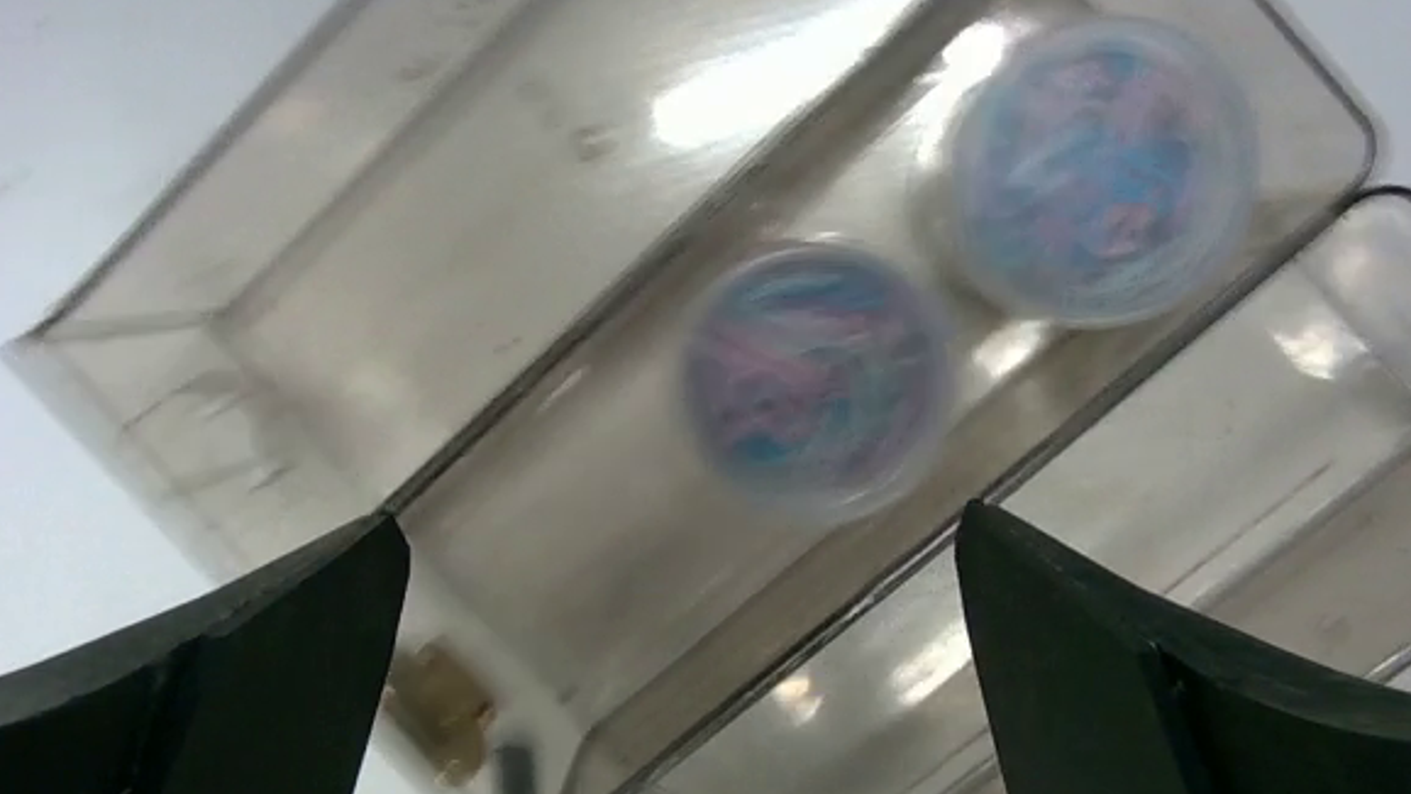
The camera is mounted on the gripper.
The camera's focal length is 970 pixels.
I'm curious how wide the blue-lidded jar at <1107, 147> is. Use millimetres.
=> 53 millimetres
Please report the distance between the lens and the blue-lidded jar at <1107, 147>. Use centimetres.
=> 18 centimetres
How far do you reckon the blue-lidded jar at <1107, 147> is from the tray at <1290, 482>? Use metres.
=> 0.11 metres
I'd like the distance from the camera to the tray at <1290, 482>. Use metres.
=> 0.23 metres
